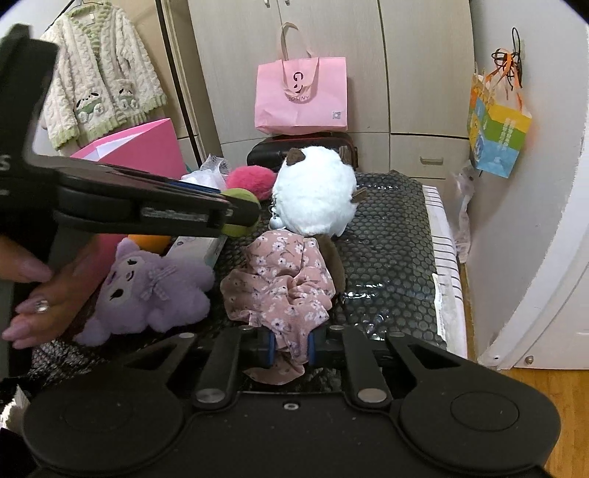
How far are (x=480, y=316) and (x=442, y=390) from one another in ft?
3.19

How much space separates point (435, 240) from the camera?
234mm

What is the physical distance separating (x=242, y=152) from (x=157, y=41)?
0.71m

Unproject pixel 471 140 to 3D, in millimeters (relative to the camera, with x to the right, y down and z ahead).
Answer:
(526, -339, 621)

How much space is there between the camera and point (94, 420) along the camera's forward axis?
0.132ft

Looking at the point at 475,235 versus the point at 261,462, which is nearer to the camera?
the point at 261,462

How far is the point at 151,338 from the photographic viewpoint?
18.2 centimetres

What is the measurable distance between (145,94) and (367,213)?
116.1 cm

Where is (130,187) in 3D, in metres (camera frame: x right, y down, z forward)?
(-0.061, -0.026, 0.091)

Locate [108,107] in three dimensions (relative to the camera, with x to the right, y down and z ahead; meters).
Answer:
(-0.723, -0.589, 0.792)

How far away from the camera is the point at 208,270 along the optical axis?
205 millimetres

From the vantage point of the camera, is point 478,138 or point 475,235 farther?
point 475,235

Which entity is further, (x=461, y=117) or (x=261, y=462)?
(x=461, y=117)

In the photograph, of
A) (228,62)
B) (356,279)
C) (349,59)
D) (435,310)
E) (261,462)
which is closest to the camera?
(261,462)

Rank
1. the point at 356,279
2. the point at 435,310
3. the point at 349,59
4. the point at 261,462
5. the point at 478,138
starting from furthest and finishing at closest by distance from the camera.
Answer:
the point at 349,59 → the point at 478,138 → the point at 356,279 → the point at 435,310 → the point at 261,462

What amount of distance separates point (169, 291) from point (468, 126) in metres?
0.90

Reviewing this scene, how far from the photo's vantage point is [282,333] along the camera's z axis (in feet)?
0.37

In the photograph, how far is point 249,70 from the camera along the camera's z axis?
2.802ft

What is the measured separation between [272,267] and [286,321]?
0.153 ft

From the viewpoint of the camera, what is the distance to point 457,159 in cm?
90.6

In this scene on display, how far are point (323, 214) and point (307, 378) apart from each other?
0.409ft

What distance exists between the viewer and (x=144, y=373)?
6.2cm

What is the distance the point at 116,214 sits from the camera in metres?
0.09
